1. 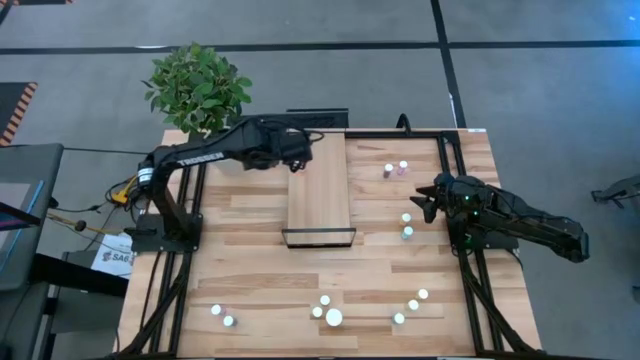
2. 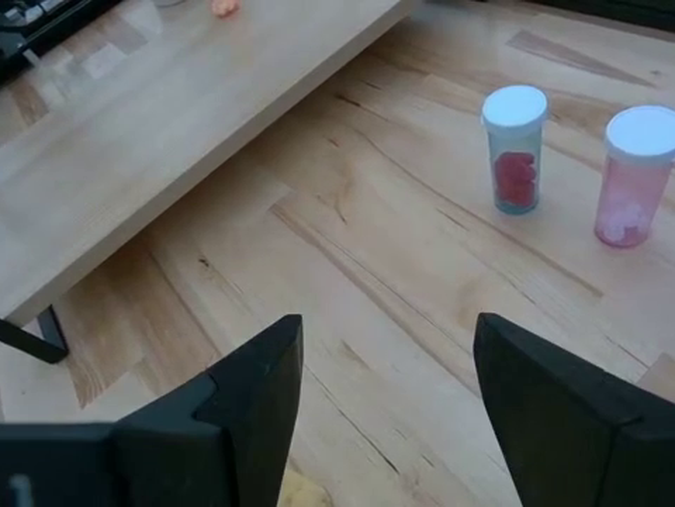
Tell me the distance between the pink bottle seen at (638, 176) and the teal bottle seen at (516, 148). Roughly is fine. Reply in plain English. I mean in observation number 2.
I get 5 cm.
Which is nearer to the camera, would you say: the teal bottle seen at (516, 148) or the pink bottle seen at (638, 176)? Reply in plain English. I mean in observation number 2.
Should be the pink bottle.
